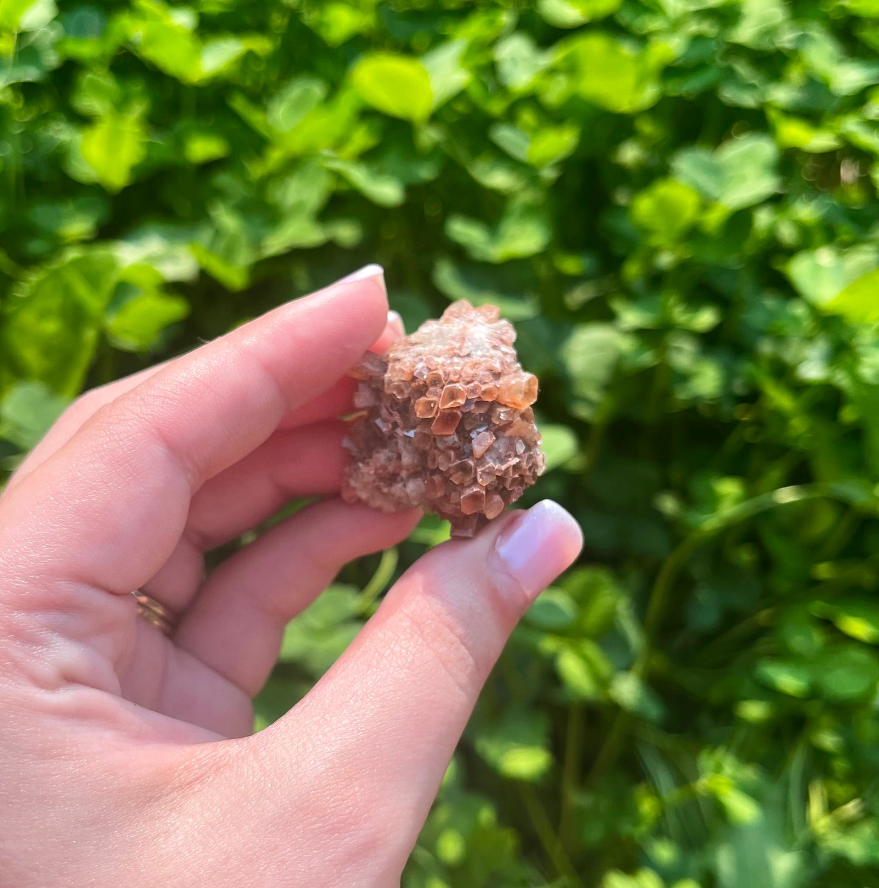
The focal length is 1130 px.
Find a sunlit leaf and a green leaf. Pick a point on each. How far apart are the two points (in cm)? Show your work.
Sunlit leaf: at (395, 85), depth ≈ 51.7 cm
Green leaf: at (608, 73), depth ≈ 52.2 cm
Difference across the image ≈ 9.8 cm
Depth difference = 52.2 − 51.7 = 0.5 cm
Straight-line distance = √(difference across the image² + depth difference²) = √(9.8² + 0.5²) = 9.8 cm
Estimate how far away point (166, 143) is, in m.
0.540
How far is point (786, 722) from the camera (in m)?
0.568
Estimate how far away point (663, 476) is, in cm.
60.8
